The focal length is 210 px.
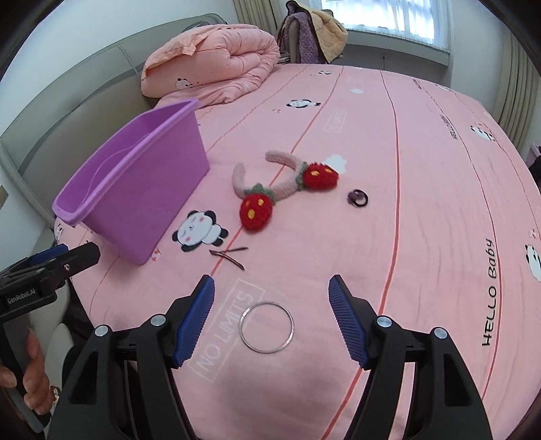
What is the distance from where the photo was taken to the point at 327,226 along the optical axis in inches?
12.96

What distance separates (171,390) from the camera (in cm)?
4.3

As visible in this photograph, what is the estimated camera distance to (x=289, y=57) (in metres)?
1.206

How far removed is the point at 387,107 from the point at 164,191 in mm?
759

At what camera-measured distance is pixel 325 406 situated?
0.577 feet

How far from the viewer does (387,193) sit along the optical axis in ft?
1.143

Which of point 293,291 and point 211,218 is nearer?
point 293,291

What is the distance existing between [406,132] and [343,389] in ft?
2.070

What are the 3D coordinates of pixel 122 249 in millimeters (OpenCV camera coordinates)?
(-269, 33, 304)

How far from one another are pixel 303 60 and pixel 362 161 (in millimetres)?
1377

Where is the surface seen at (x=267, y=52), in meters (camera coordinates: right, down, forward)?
(-0.026, -1.097, 0.935)

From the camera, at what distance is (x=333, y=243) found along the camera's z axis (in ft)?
1.014

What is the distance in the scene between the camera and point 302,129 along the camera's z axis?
0.533 metres

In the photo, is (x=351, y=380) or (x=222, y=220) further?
(x=222, y=220)

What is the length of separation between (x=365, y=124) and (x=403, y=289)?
0.488 meters

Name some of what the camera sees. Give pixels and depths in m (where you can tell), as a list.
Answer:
- tub (135, 190): 0.292 m
- ring (267, 327)

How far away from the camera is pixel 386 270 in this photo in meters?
0.264

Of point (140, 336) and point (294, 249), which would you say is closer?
point (140, 336)
